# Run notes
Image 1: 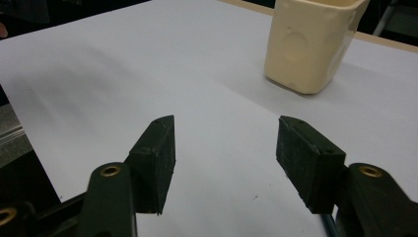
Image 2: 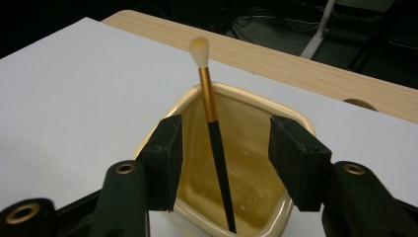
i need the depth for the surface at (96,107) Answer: 29.2 centimetres
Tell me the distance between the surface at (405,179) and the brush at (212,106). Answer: 20.7 centimetres
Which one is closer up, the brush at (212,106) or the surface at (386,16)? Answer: the brush at (212,106)
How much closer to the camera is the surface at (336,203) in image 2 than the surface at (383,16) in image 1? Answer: 126.9 centimetres
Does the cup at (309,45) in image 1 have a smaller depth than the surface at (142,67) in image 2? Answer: yes
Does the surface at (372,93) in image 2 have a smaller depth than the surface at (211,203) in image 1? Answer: no
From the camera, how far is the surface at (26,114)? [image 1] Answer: 26.6 centimetres
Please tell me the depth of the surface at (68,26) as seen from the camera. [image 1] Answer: 46.2 centimetres
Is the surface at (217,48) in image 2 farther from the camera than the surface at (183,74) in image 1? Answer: yes
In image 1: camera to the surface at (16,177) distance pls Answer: 21.2 centimetres
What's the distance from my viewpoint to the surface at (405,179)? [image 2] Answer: 20.3 centimetres
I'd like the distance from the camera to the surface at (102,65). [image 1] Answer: 34.4 centimetres
